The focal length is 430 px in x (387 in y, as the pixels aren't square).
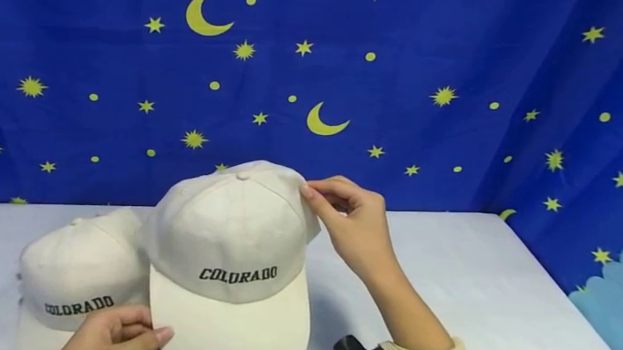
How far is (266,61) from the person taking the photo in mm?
644

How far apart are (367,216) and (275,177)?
105mm

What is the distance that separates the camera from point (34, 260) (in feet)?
1.528

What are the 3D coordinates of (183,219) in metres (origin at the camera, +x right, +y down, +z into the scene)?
(-0.128, 0.051, 0.427)

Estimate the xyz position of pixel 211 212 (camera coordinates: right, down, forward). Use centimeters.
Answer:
(-9.8, 4.1, 42.2)

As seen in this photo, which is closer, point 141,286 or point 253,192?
point 253,192

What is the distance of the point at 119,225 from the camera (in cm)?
50.1

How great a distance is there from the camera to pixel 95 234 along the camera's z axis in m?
0.478

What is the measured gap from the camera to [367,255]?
467 millimetres

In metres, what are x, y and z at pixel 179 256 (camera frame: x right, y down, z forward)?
(-0.136, 0.095, 0.439)

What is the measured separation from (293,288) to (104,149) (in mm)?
413

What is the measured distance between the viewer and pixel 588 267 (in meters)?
0.756

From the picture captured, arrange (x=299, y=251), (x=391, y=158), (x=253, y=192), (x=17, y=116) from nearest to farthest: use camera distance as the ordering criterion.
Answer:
(x=253, y=192) → (x=299, y=251) → (x=17, y=116) → (x=391, y=158)

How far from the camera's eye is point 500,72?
2.308 feet

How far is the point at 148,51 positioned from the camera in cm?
58.2

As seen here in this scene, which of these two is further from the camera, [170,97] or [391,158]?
[391,158]

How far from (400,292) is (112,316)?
0.286m

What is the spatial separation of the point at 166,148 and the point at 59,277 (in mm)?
311

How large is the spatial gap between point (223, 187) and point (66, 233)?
219 millimetres

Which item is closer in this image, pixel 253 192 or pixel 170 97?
pixel 253 192

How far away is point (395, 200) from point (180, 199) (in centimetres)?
50.3

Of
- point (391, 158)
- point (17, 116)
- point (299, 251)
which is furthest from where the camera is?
point (391, 158)

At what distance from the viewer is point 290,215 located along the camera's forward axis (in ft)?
1.483
